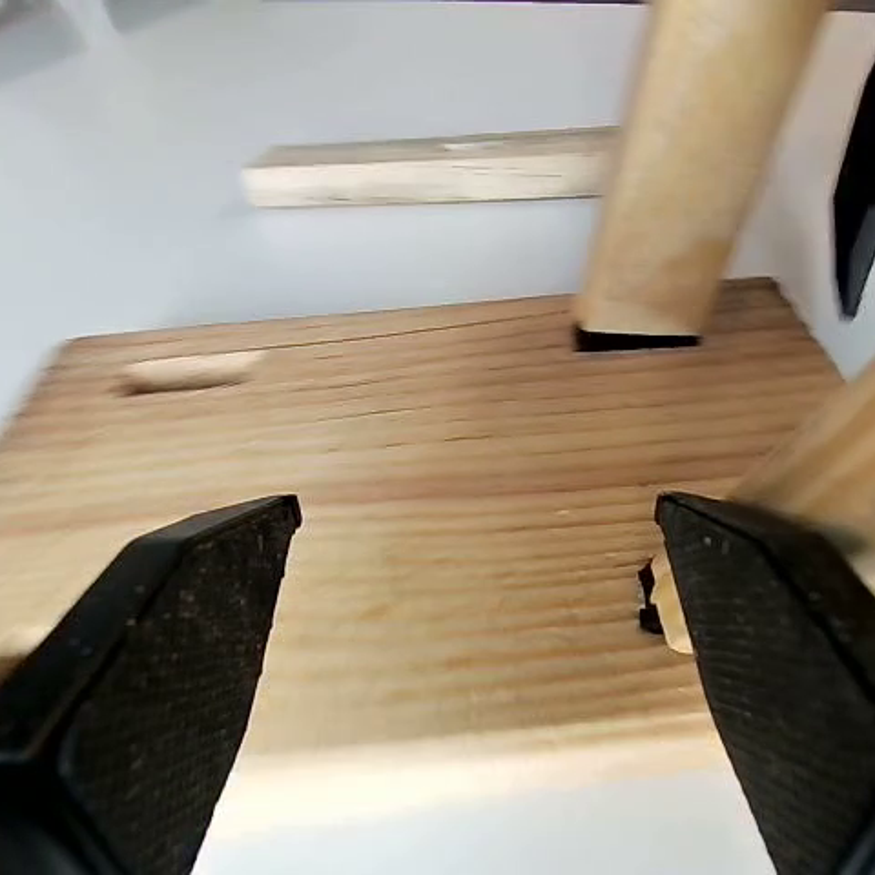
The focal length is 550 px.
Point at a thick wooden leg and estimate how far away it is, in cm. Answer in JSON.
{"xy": [722, 64], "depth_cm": 13.2}
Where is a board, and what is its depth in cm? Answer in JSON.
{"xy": [478, 465], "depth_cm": 14.6}
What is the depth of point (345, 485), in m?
0.144
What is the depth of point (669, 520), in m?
0.092
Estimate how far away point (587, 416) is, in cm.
15.6
